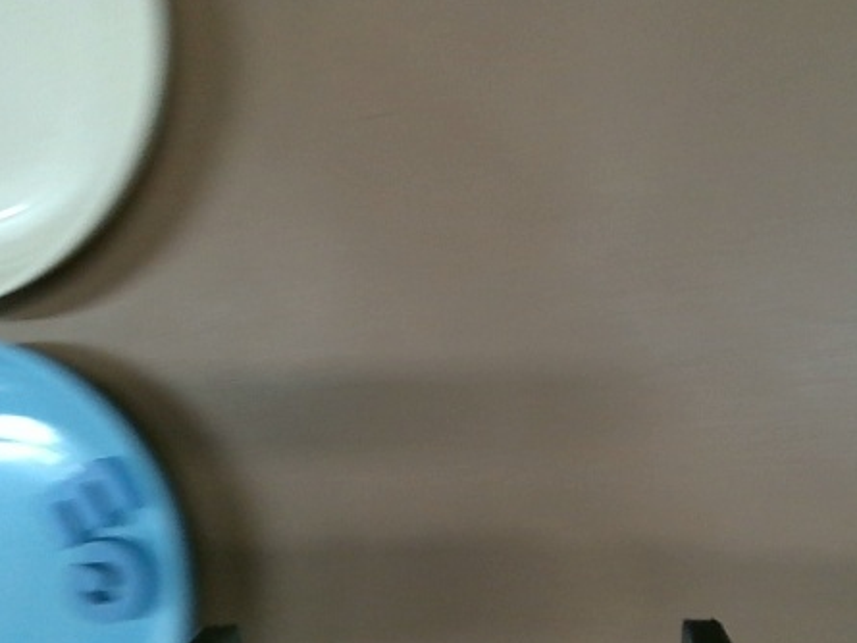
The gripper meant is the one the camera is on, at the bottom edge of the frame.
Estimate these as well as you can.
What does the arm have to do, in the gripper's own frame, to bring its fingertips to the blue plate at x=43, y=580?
left 170 mm, then down 40 mm, then forward 121 mm
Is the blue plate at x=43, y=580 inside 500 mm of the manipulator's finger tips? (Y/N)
Y
